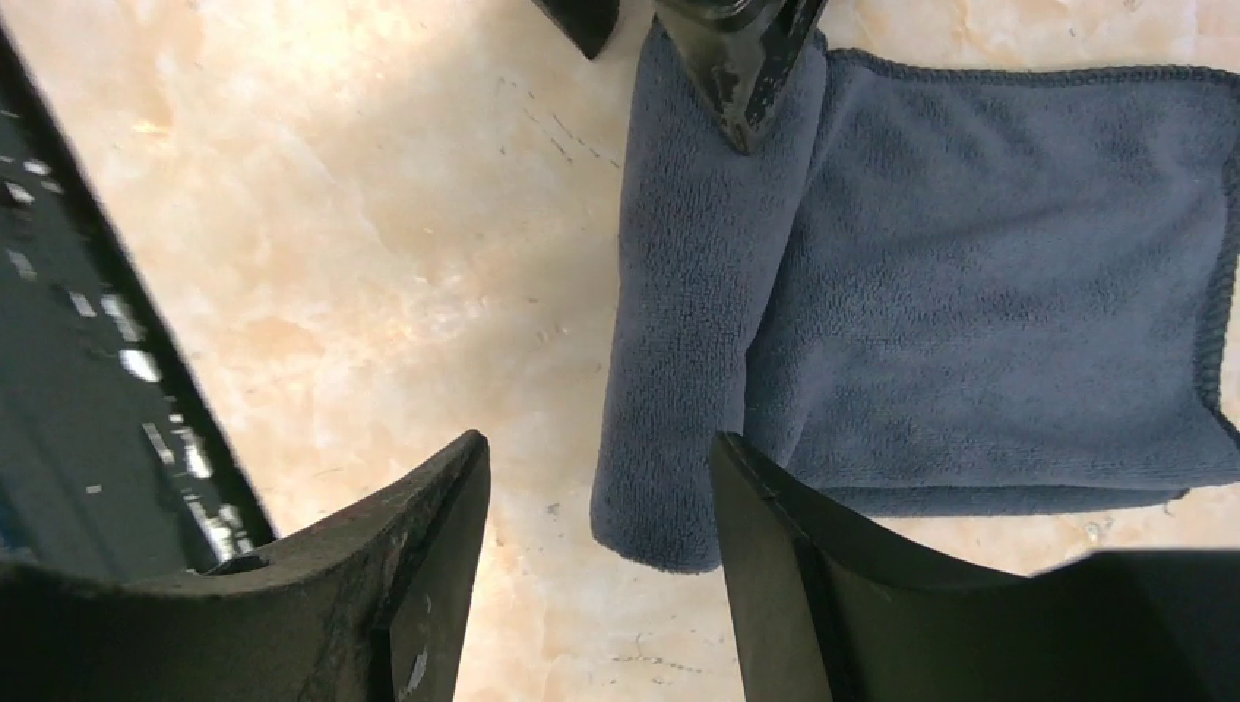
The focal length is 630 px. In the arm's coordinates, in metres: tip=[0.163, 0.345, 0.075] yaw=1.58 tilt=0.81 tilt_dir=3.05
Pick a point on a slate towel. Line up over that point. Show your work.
Slate towel: pixel (927, 285)
Going straight down, the gripper lands at: (585, 404)
Gap right in the picture ≈ 0.111 m
Gap up in the picture ≈ 0.040 m
Picture right, in the arm's axes = (cos(yaw), sin(yaw)) = (cos(1.58), sin(1.58)) = (-0.009, 1.000)
Picture up, in the arm's axes = (-sin(yaw), cos(yaw)) = (-1.000, -0.009)
Move = gap right × picture right + gap up × picture up = 0.111 × (-0.009, 1.000) + 0.040 × (-1.000, -0.009) = (-0.041, 0.111) m
Goal = tip + move = (0.163, 0.345) + (-0.041, 0.111) = (0.122, 0.456) m
Distance to move = √((-0.041)² + 0.111²) = 0.118 m
Lined up before moving (within 0.02 m)? 0.118 ≥ 0.02, so no
